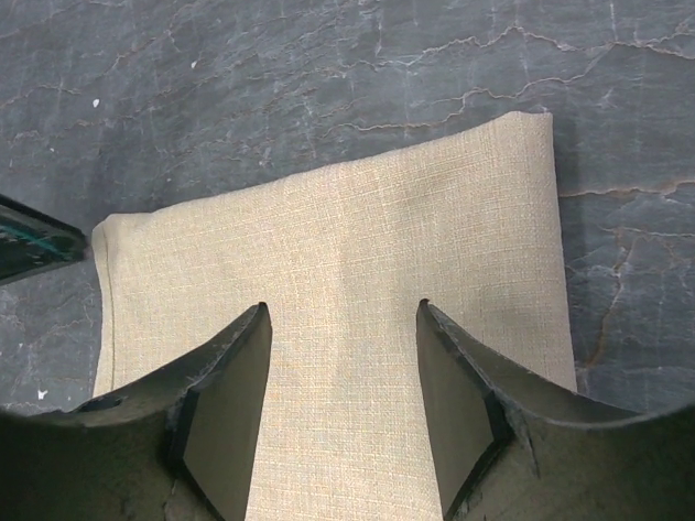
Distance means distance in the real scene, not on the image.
distance from the spot at (256, 61) to the spot at (227, 412) is roughly 22.1 cm
From where the picture was taken, the spot at (389, 192) is about 18.9 cm away.
The difference in camera distance, the spot at (193, 310) minus the spot at (673, 252), is 10.0 cm.
The real-world distance between the spot at (397, 88) and the spot at (673, 252) is approximately 12.9 cm.
Along the camera's viewing axis, the spot at (286, 471) is 20.8 cm out.
By my estimate, the spot at (256, 61) is 26.4 cm from the camera.
